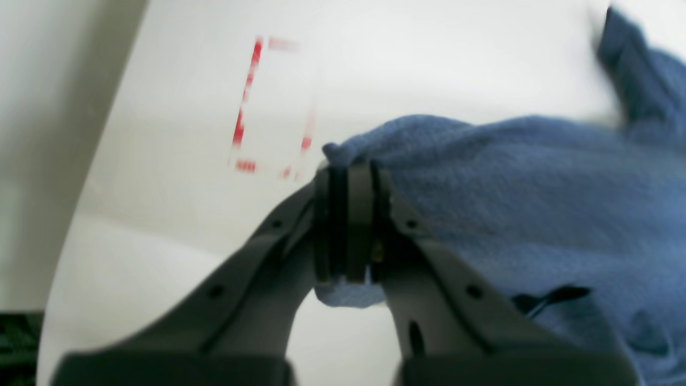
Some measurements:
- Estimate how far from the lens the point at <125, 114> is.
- That's 331 mm.
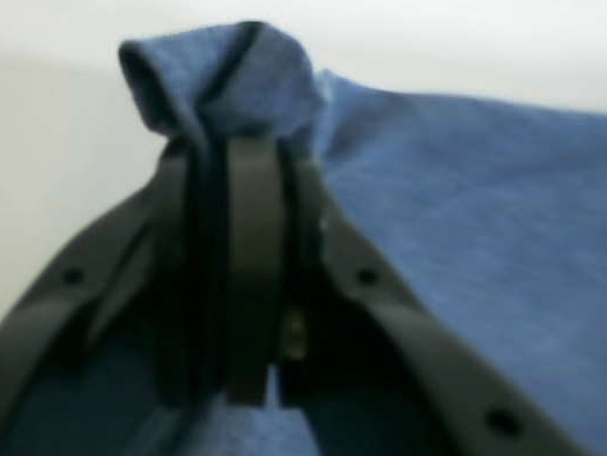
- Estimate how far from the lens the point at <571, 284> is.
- That's 182 mm.
